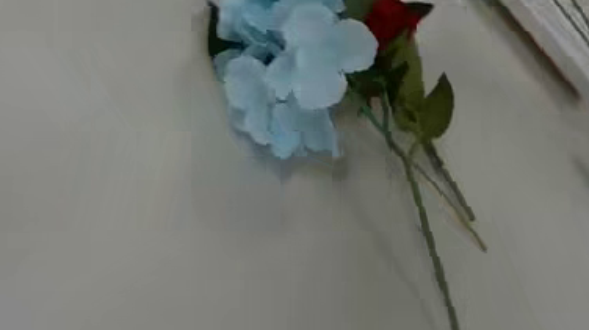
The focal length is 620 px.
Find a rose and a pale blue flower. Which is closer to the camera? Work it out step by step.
Rose: pixel (389, 17), depth ≈ 49.0 cm
Pale blue flower: pixel (318, 53), depth ≈ 38.2 cm
Comparison: 38.2 < 49.0
Closer to the camera: pale blue flower
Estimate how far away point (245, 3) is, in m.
0.429
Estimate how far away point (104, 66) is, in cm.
40.2
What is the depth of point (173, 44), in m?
0.446
